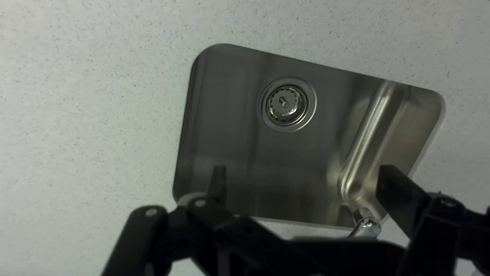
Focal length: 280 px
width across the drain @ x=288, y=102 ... 0.11 metres.
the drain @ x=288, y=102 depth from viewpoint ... 0.57 metres.
